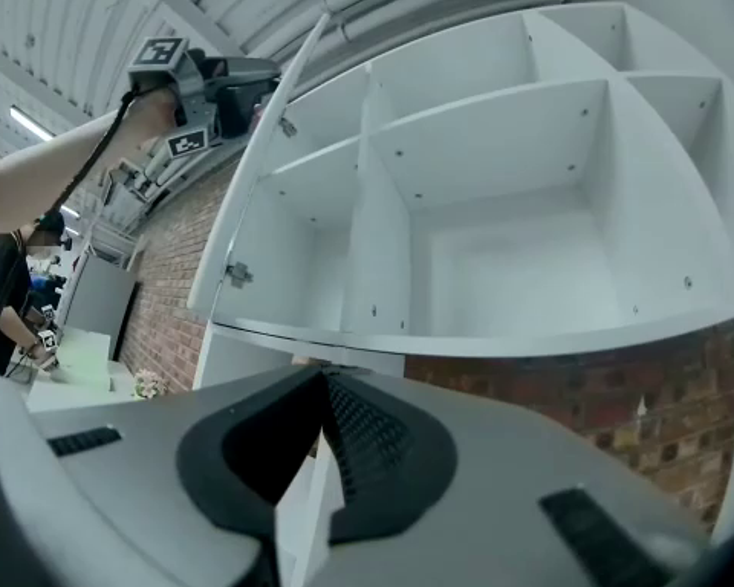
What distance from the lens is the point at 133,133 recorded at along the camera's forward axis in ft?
0.482

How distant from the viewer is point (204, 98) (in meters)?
0.163

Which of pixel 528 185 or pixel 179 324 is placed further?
pixel 179 324

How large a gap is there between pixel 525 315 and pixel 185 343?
50.24 inches

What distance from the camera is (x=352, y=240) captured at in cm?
27.3

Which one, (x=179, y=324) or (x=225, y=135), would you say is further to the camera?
(x=179, y=324)

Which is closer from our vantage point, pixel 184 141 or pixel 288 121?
pixel 184 141

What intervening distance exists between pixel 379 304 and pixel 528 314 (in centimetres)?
28.1

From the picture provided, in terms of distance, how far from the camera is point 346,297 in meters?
0.253

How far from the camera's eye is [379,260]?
13.08 inches

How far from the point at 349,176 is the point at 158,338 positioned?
148.4cm

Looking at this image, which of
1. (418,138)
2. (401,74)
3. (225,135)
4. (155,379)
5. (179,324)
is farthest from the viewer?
(179,324)

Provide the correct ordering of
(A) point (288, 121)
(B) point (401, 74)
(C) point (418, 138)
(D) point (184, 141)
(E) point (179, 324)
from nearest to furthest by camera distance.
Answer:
(D) point (184, 141)
(C) point (418, 138)
(B) point (401, 74)
(A) point (288, 121)
(E) point (179, 324)

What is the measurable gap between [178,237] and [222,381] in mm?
1639

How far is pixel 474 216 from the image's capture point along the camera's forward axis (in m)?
0.469

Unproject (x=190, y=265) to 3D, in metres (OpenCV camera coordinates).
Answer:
(-1.046, -0.135, 1.123)

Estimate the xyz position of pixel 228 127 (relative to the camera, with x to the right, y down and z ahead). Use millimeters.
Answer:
(-180, -219, 220)

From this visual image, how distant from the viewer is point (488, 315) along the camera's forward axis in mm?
423

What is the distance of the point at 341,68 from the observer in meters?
0.827

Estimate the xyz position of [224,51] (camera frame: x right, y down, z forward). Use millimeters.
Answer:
(-816, -1458, 747)

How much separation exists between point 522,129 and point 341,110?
500 mm

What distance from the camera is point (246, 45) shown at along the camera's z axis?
2.713ft

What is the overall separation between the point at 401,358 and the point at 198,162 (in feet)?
7.278
